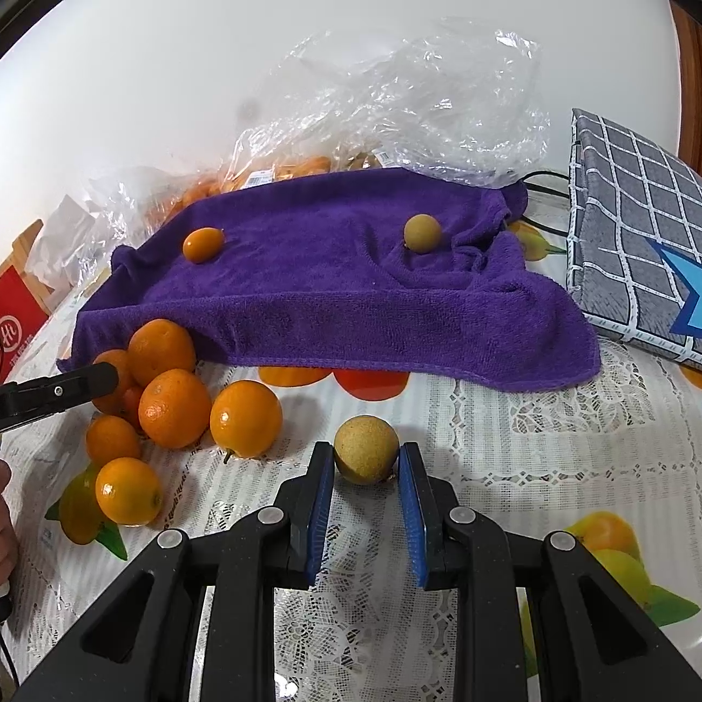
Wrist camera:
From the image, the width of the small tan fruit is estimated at 0.023 meters.
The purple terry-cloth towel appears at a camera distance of 0.147 meters.
